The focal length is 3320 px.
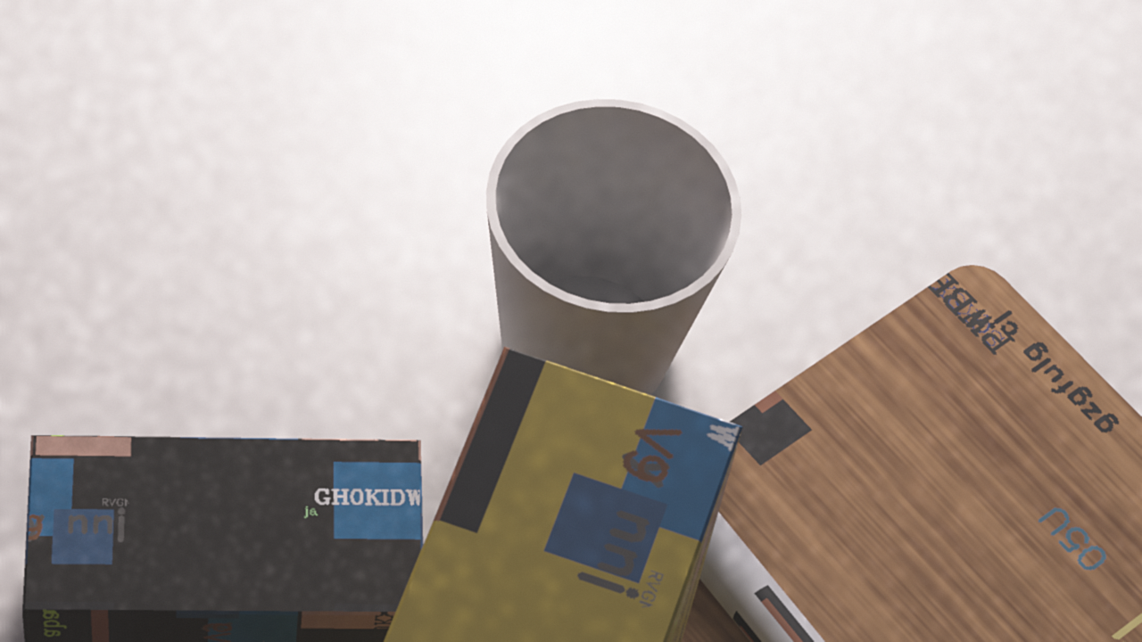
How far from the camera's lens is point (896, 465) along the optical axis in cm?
109.9

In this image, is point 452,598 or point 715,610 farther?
point 715,610

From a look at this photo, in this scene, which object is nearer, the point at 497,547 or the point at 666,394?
the point at 497,547

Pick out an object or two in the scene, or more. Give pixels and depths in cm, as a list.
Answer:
- box (219, 538): 97.2 cm

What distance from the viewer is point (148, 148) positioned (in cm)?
113.8

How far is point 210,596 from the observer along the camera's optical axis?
96.2 centimetres

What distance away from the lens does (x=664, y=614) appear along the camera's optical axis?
0.74 metres

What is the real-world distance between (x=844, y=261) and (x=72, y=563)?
0.31 metres

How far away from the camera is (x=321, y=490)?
0.98 m

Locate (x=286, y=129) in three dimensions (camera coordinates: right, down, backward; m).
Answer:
(-0.098, -0.066, -1.148)

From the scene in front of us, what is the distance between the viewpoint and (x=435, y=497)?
1.08 meters

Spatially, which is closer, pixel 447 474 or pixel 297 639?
pixel 297 639

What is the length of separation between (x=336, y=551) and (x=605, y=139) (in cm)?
17.9

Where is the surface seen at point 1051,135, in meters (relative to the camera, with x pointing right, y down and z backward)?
(0.171, -0.066, -1.180)

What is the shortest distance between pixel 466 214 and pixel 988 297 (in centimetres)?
18.1

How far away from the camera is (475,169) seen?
114.7 centimetres

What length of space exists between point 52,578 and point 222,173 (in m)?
0.22

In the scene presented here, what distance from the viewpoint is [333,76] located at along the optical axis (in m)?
1.16
